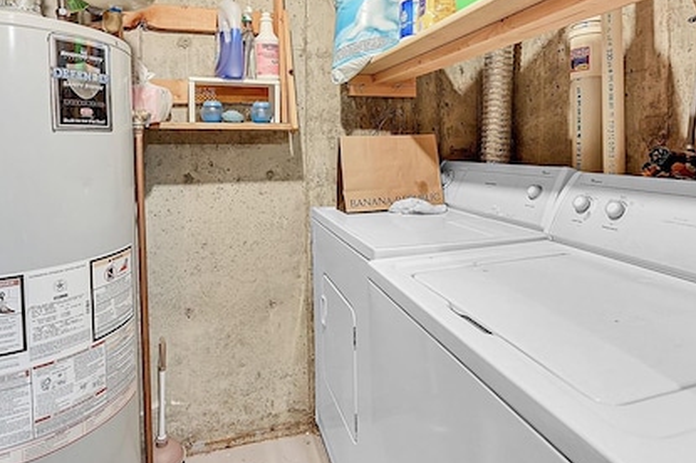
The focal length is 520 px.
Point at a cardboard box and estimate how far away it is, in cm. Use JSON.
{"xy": [386, 171], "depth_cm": 165.0}
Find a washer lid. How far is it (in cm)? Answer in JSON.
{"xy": [623, 322], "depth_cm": 76.7}
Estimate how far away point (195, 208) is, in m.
1.656
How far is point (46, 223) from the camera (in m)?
0.963
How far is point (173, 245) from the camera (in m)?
1.634
